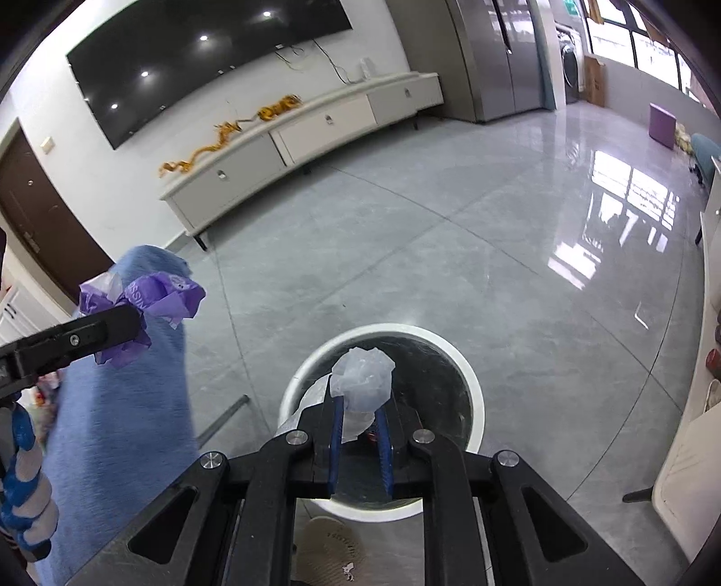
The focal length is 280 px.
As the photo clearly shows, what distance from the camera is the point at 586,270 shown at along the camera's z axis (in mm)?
592

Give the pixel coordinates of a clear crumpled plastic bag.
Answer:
(363,379)

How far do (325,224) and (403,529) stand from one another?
1.047 metres

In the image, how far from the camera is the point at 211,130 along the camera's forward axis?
116.8 cm

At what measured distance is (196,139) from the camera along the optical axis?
1.156 m

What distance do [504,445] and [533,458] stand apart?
72mm

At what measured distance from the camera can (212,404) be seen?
71.4 cm

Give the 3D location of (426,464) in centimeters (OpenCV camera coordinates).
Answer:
(2.1, 4.4, 7.1)

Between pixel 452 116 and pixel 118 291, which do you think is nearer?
pixel 118 291

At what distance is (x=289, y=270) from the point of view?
0.966 m

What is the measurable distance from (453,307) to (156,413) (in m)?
0.653

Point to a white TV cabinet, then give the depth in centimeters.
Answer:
(307, 135), 125.6 centimeters

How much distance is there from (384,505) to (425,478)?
24.9 cm

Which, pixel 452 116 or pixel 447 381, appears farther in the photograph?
pixel 452 116

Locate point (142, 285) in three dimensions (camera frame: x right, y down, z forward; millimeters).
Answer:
(-119, -16, 120)

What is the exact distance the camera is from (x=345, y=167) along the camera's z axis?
1.403 metres

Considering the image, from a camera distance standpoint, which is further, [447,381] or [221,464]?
[447,381]

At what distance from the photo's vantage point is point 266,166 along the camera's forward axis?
4.128 ft

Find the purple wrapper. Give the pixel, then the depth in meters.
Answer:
(144, 307), 0.116 meters

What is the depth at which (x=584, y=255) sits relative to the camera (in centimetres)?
62.0

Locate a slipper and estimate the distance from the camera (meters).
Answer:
(331, 548), 0.369 meters
